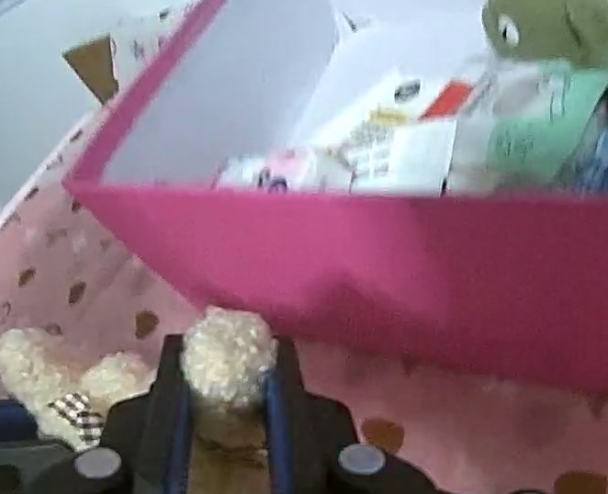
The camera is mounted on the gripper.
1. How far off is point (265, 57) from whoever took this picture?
I'd estimate 328 millimeters.
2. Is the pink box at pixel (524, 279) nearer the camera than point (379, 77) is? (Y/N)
Y
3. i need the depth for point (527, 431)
Roughly 181 millimeters.
